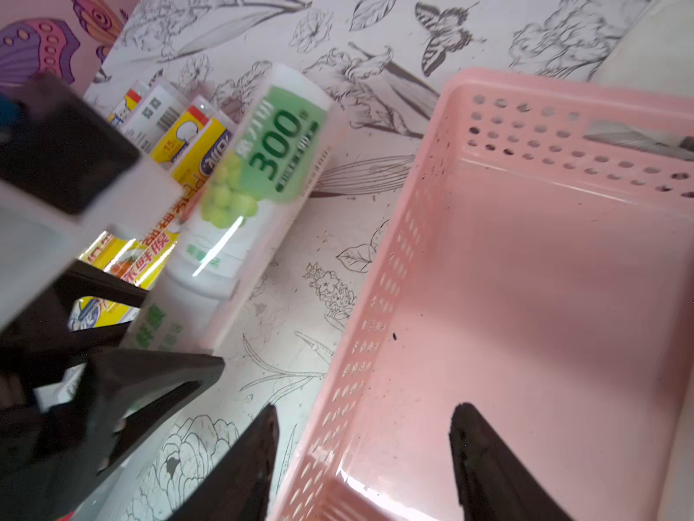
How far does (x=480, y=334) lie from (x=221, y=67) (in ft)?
1.449

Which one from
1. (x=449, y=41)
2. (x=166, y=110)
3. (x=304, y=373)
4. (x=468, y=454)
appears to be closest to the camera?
(x=468, y=454)

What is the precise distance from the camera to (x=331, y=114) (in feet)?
0.496

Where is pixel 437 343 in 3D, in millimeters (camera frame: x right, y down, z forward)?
(74, 62, 231)

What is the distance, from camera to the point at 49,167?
91 millimetres

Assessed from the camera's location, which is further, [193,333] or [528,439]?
[528,439]

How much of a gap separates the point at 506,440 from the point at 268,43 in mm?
477

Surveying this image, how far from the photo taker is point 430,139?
0.626 ft

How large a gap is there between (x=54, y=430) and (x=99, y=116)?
100 mm

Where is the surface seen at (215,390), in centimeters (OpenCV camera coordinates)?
(-12.5, 11.6, 29.1)

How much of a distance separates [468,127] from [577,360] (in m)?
0.179

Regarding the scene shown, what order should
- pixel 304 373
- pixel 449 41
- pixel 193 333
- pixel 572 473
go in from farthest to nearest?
pixel 449 41, pixel 304 373, pixel 572 473, pixel 193 333

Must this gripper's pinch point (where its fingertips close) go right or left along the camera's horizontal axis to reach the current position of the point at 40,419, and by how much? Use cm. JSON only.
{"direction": "left", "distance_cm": 10.8}

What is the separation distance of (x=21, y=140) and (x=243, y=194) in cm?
7.2

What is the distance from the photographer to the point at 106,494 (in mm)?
303

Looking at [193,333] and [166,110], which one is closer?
[193,333]

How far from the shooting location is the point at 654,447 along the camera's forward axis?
0.175m

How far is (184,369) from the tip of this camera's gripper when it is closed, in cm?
9.6

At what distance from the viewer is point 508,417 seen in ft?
0.671

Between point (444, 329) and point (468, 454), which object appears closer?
point (468, 454)

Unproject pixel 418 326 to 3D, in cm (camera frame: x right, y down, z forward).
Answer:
(6.0, 5.0, 23.9)

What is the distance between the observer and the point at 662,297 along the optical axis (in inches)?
7.51

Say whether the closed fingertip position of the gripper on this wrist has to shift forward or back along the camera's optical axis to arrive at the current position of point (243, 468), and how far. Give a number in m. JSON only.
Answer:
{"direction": "back", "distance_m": 0.023}

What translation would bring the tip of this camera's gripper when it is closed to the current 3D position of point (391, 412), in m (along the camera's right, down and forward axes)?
(0.029, 0.062, 0.135)

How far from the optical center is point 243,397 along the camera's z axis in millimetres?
280

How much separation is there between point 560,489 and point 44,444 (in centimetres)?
26.8

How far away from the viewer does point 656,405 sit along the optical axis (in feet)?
0.589
